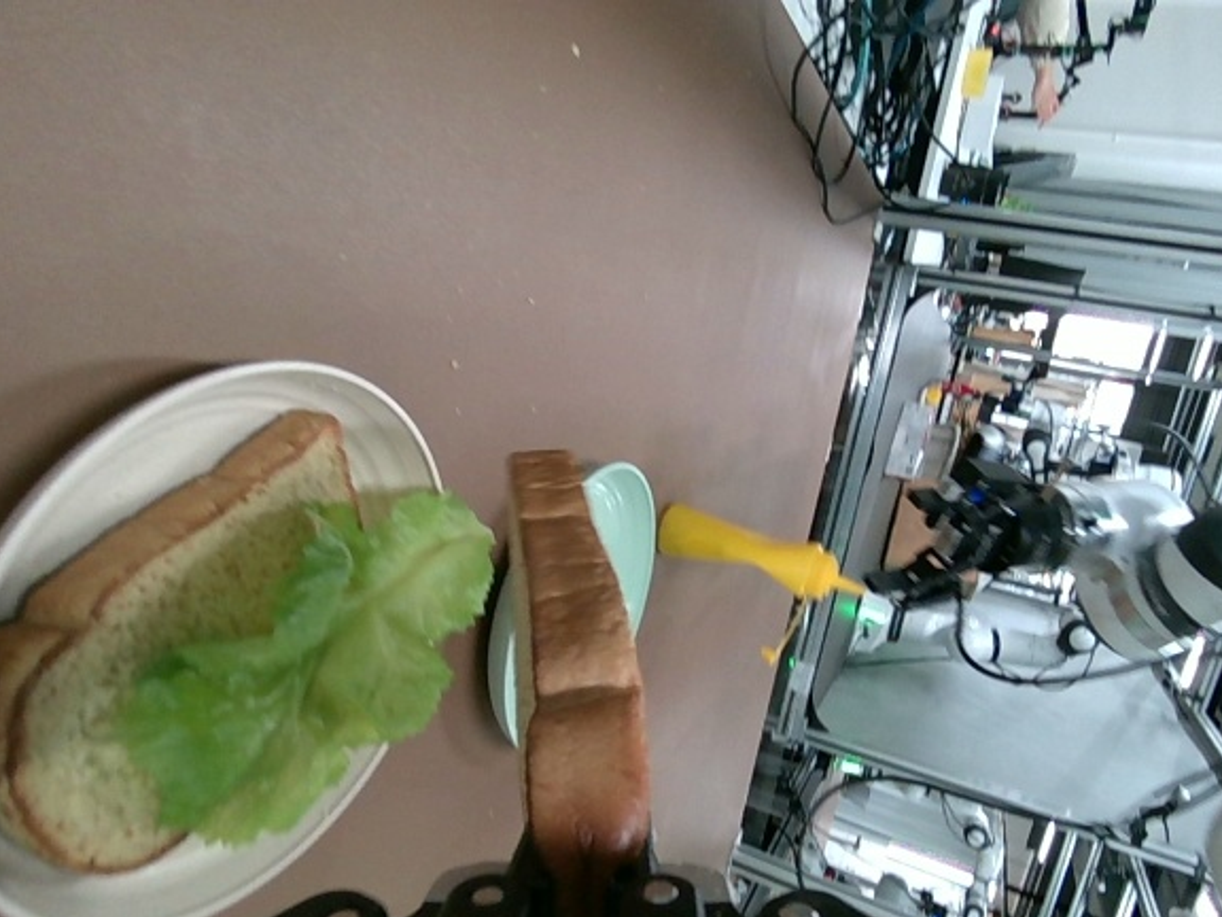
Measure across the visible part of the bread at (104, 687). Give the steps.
Actual size: about 12.6 cm
Edge pixels: (26, 844), (218, 463)
Size in the image = sqrt((218 - 26)^2 + (844 - 463)^2) = 427 px
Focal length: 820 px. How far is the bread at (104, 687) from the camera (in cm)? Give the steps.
Distance from the camera = focal length * actual size / size in the image = 820 * 12.6 / 427 = 24.2 cm
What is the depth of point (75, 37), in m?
0.212
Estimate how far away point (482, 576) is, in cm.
37.0
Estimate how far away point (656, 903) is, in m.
0.115
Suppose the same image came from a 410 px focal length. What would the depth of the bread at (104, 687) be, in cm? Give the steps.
Distance from the camera = focal length * actual size / size in the image = 410 * 12.6 / 427 = 12.1 cm
